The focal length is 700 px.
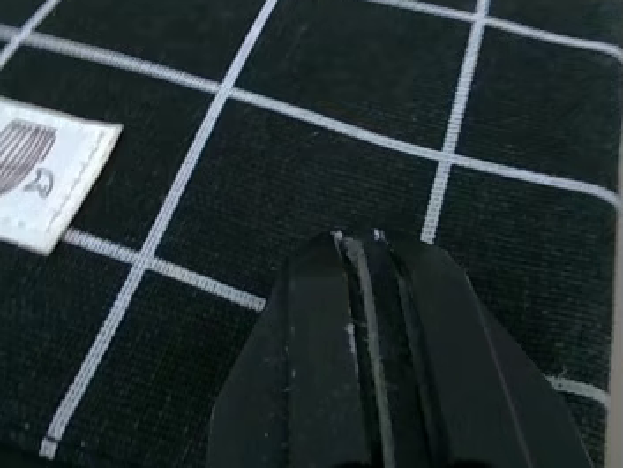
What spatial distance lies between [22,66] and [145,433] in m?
0.075

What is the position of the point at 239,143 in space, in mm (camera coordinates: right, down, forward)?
(-12, -15, 116)

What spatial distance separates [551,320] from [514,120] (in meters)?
0.038

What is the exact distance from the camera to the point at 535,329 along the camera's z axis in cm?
10.0

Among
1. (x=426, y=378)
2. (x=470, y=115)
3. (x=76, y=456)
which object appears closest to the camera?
(x=426, y=378)

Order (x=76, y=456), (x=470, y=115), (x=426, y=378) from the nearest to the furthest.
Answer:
(x=426, y=378) < (x=76, y=456) < (x=470, y=115)

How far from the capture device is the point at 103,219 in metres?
0.107

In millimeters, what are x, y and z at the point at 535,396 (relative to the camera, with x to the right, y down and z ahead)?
(21, 15, 66)

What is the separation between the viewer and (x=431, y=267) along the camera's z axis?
0.085 meters

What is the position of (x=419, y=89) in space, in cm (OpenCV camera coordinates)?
(1.9, -2.6, 12.5)

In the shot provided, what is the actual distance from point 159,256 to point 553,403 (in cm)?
6.0

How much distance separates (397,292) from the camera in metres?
0.079

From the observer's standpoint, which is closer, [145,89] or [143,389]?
[143,389]

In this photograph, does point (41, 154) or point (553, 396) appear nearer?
point (553, 396)

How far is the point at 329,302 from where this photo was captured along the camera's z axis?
77 millimetres

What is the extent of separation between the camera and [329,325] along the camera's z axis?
0.073 metres

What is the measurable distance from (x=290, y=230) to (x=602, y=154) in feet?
0.185

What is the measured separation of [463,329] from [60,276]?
2.36 inches

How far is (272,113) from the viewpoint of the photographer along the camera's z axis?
120mm

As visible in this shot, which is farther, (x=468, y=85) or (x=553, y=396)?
(x=468, y=85)

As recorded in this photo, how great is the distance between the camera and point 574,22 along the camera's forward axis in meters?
0.137

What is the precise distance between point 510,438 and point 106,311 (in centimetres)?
5.9

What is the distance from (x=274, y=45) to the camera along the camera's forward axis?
129mm
